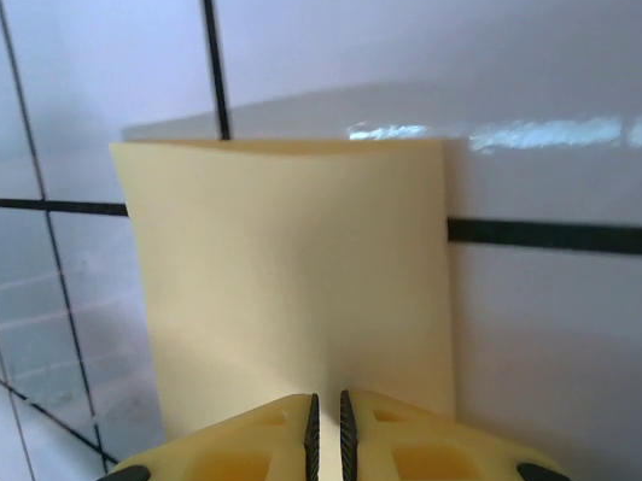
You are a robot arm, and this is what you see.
Measured from the camera, the paper at (297, 273) is 9.0 cm away.
Between the spot at (101, 370) and the spot at (348, 421), the greater distance from the camera belongs to the spot at (101, 370).
Looking at the spot at (45, 113) and the spot at (478, 226), what sits nearer the lens is the spot at (478, 226).
Relative to the camera, the spot at (54, 162) sits at a depth of 15.4 cm.
The range from the camera to the spot at (210, 283) is 10.9 cm.
Measured from the camera, the spot at (556, 166) is 6.3 cm away.
